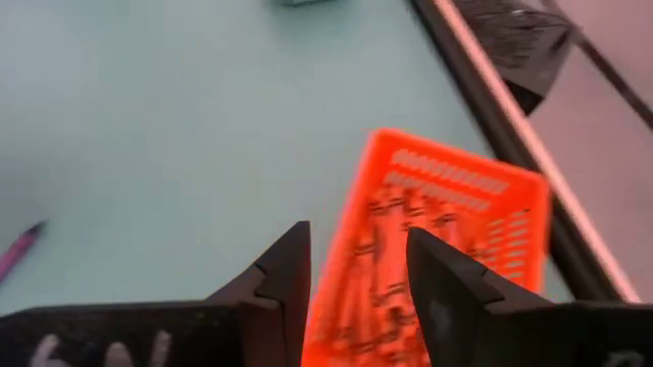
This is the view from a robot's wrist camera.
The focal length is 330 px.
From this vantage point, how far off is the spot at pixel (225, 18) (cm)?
I'd estimate 33.5 cm.
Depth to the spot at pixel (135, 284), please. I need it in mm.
It's 227 mm away.
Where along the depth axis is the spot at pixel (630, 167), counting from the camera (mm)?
The spot at pixel (630, 167) sits about 1116 mm away.
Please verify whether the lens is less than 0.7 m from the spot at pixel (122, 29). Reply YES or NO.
YES.
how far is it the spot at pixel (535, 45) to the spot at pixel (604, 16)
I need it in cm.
It comes to 112.7 cm.
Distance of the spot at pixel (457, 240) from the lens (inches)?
About 9.3 in.
